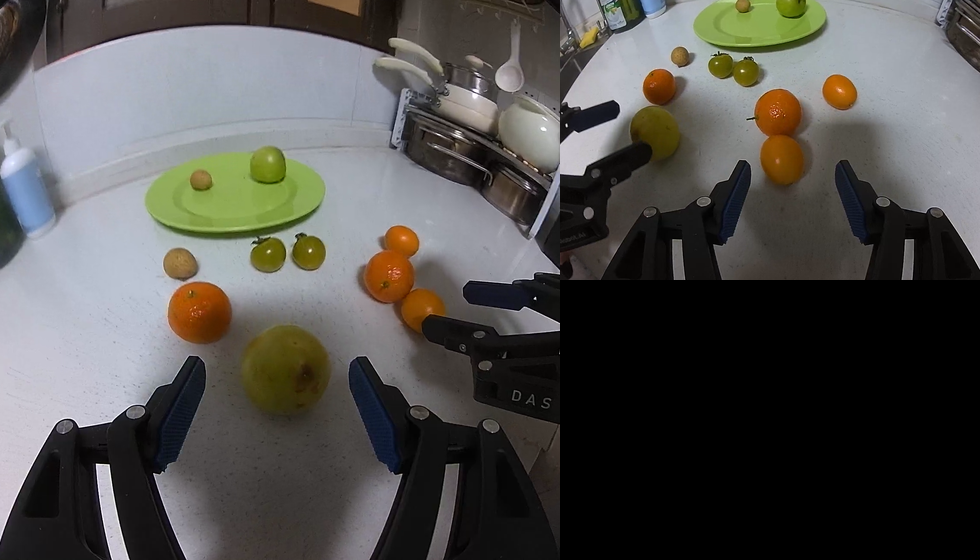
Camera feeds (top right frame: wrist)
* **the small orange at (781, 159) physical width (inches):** 1.2
